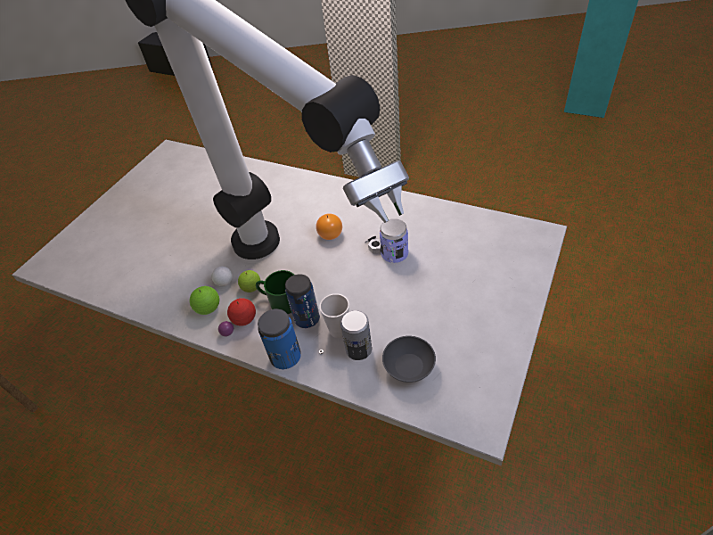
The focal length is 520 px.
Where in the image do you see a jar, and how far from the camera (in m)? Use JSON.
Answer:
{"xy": [302, 300], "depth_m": 1.270}

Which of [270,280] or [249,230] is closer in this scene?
[270,280]

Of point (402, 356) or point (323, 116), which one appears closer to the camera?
point (323, 116)

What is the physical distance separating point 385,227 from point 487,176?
1438mm

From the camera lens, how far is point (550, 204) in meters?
2.506

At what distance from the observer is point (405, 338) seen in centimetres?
126.8

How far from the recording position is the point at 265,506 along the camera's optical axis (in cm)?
167.8

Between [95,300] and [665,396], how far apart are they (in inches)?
73.99

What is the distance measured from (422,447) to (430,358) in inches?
25.73

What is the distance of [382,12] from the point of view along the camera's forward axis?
207.6cm

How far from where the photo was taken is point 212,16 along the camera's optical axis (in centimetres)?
103.4

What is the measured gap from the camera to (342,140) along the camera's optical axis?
3.330 ft

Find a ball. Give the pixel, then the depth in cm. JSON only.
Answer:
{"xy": [222, 275], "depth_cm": 144.6}

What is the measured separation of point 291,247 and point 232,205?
0.247 metres

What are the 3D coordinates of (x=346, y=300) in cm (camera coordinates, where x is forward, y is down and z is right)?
(128.2, 8.0, -2.5)

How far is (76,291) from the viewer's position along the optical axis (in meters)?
1.526

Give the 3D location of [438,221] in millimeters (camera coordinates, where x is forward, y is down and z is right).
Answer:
(1584, -140, 248)

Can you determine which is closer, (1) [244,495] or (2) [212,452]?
(1) [244,495]

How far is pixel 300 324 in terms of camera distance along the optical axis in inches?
52.79
